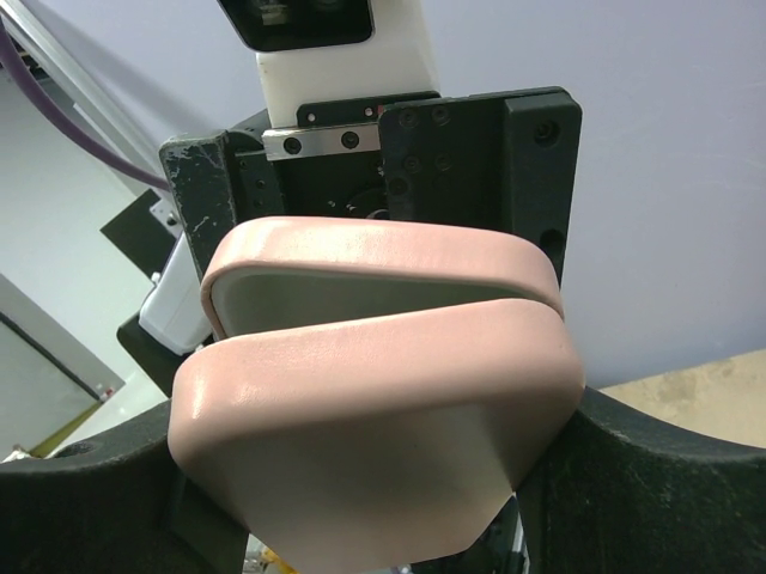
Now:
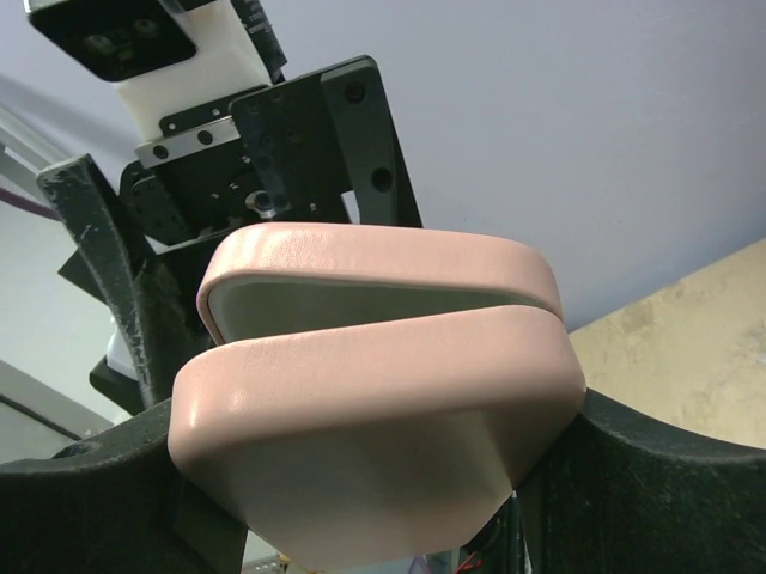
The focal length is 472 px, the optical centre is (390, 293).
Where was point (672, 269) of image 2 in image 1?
[723, 345]
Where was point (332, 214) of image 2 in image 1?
hidden
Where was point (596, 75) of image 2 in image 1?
[682, 131]
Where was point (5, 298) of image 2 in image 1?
[48, 243]
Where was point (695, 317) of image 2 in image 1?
[743, 402]
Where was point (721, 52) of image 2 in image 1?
out of view
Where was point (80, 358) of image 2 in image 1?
[106, 313]
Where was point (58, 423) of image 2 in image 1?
[73, 372]
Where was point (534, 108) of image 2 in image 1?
[608, 153]
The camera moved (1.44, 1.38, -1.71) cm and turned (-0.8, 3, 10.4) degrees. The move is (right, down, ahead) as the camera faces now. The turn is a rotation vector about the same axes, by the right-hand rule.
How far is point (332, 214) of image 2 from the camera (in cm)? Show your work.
Match in image 1: hidden, so can't triangulate
Depth by eye ≈ 21.0 cm
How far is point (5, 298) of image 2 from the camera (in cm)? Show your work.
Match in image 1: (48, 243)
Lens distortion: small
Without the rotation = (48, 243) rotated by (0.8, -3, -10.4) degrees = (4, 302)
Disparity in y = 302 - 298 = 4 px, too small to triangulate
Depth by eye ≈ 200.4 cm
